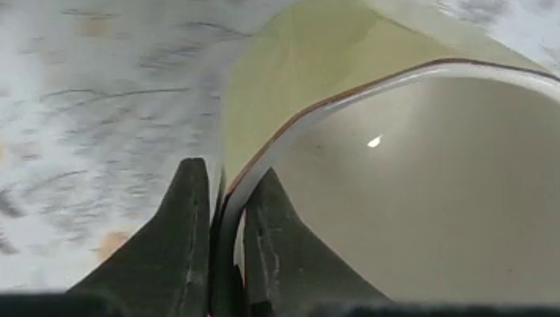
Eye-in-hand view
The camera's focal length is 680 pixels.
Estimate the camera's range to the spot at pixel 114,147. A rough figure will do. 0.31 m
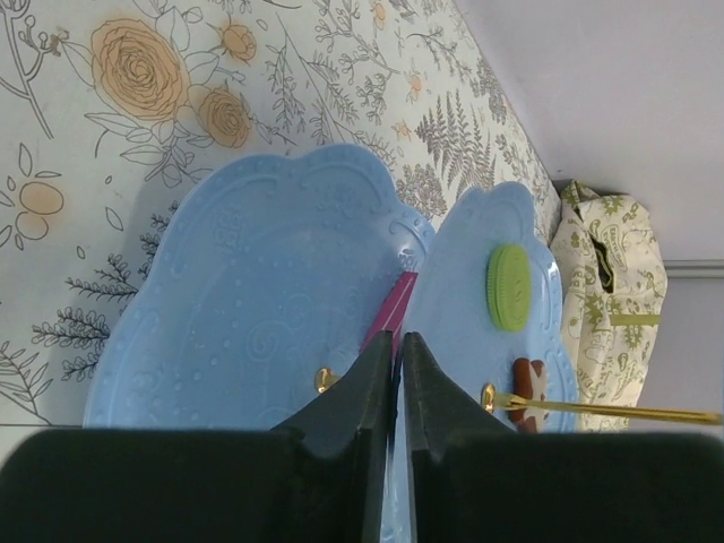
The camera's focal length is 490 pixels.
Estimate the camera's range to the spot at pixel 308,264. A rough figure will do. 0.26 m
